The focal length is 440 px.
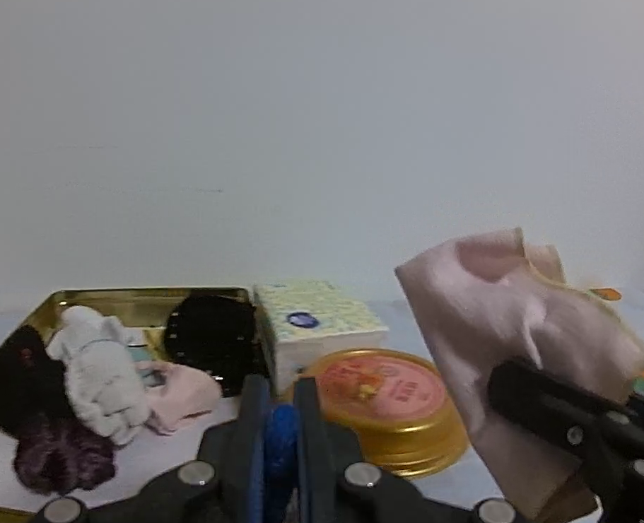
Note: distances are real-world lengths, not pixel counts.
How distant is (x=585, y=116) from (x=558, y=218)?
167mm

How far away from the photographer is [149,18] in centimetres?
37.5

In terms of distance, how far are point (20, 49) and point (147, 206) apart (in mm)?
238

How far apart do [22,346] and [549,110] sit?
0.667m

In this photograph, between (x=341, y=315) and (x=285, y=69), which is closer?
(x=341, y=315)

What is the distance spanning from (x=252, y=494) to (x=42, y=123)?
0.455m

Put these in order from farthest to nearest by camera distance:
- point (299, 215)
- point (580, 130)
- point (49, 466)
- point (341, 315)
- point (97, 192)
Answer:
point (580, 130), point (299, 215), point (97, 192), point (341, 315), point (49, 466)

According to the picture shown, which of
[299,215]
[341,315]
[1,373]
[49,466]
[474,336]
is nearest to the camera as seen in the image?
[474,336]

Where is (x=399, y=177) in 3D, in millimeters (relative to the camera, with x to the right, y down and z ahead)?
(92, -99, 500)

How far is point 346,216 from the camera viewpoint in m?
0.498

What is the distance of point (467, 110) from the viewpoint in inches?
19.57

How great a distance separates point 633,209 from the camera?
63.3 centimetres

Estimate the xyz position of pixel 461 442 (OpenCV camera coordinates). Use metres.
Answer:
(0.083, 0.103, 0.228)

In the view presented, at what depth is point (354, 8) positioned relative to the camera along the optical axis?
426 mm

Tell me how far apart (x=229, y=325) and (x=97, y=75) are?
0.984 ft

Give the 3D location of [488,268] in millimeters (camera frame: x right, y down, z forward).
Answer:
(61, 2, 150)

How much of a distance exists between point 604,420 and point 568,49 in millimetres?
616

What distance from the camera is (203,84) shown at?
0.413 metres

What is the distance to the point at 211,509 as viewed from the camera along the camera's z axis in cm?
7.2

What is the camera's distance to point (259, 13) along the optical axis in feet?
1.323

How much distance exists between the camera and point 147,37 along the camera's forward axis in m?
0.380

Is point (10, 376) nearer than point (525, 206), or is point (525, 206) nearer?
point (10, 376)

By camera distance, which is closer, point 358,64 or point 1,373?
point 1,373
